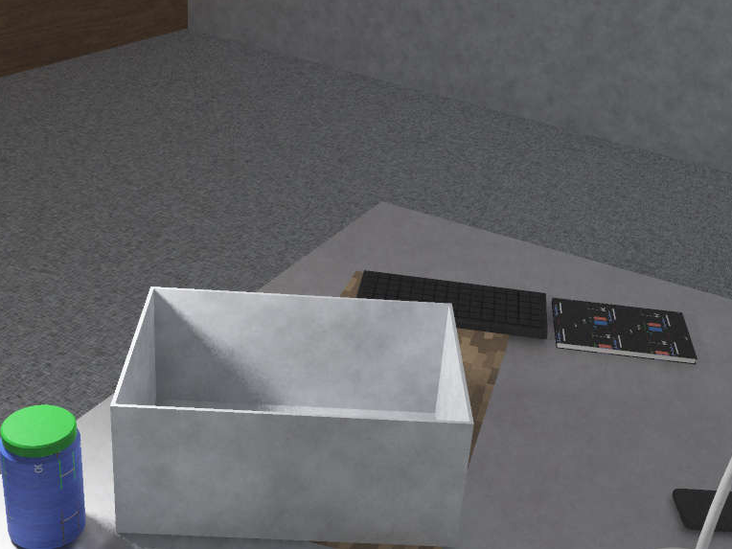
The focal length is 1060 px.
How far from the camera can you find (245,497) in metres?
1.157

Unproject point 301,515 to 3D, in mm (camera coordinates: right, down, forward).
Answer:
(-71, 267, 1170)

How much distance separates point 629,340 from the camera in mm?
1617

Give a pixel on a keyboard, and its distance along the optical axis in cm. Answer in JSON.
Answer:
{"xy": [467, 302], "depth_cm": 167.2}

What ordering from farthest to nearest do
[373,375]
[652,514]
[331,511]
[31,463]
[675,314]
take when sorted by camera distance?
[675,314] > [373,375] > [652,514] > [331,511] > [31,463]

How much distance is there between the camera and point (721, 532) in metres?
1.253

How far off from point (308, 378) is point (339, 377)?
0.042 meters

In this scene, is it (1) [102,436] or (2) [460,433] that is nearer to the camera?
(2) [460,433]

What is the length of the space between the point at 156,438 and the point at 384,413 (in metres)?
0.383

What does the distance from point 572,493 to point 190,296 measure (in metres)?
0.533

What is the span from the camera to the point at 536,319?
163.9 cm

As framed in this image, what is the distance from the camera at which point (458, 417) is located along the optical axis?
47.38 inches

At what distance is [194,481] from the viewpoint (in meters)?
1.145

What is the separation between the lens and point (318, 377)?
1.391 metres

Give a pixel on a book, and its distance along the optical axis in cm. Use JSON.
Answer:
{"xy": [622, 331], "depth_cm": 164.2}

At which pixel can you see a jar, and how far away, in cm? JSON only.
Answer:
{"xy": [42, 477], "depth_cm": 109.3}

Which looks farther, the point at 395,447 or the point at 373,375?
the point at 373,375

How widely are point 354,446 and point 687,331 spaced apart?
0.746 metres

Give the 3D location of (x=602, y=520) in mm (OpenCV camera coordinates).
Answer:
(280, 292, 1255)

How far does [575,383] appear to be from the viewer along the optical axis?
151.7 centimetres
